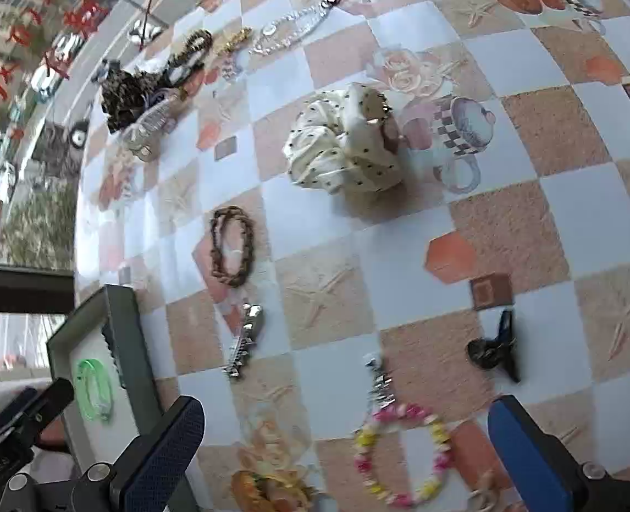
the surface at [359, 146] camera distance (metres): 0.185
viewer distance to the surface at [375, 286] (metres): 0.213
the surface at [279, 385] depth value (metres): 0.232
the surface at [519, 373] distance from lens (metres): 0.164
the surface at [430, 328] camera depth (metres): 0.193
